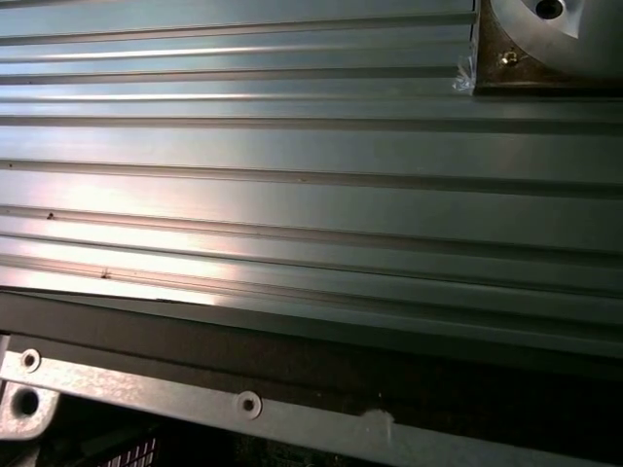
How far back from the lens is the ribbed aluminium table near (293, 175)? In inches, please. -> 10.4 in.
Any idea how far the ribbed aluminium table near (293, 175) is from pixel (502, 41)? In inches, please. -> 6.1 in.
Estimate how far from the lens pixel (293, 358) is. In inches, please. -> 2.8 in.
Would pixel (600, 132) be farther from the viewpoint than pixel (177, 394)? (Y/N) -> Y.
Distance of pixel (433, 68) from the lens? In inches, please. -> 10.0 in.
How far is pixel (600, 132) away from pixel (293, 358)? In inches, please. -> 9.7 in.
